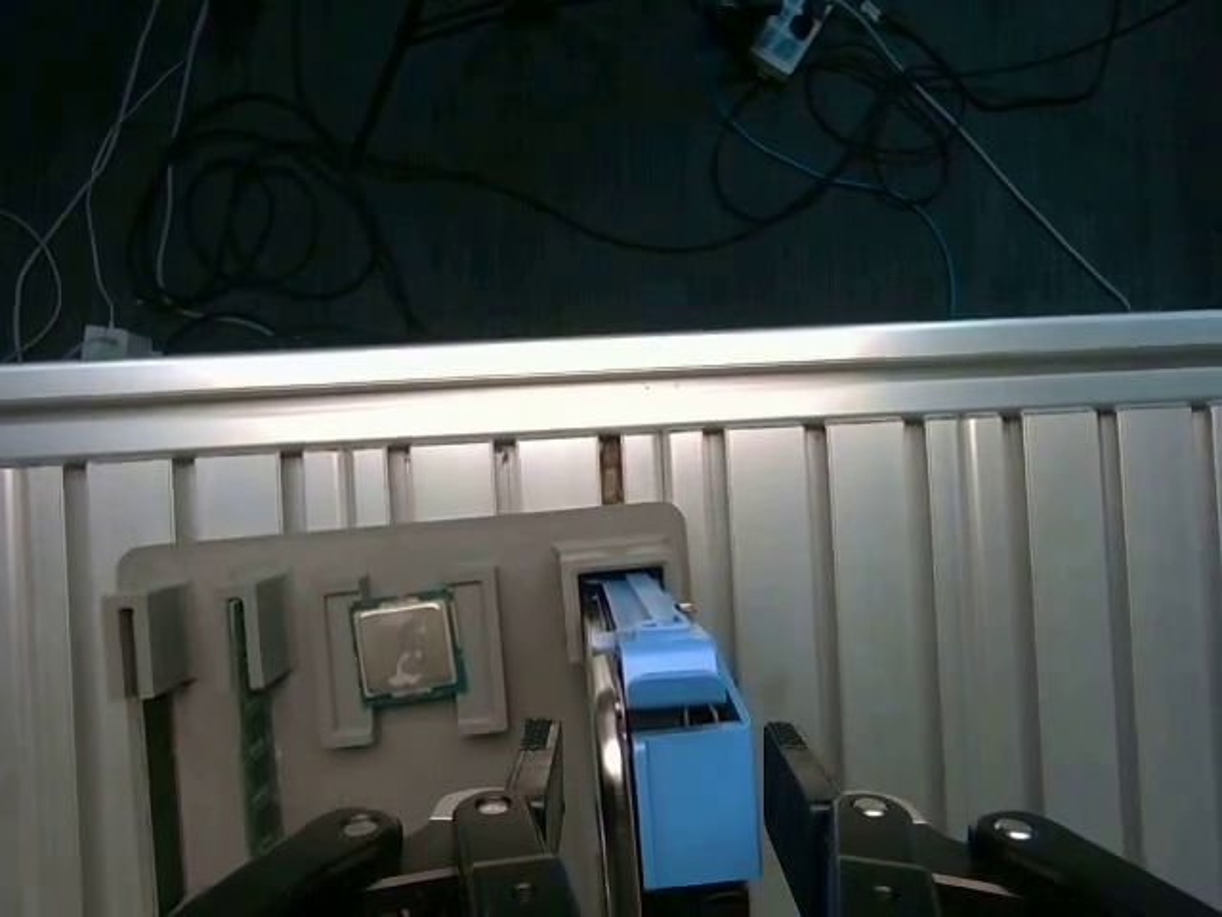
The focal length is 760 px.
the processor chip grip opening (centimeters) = 3.4
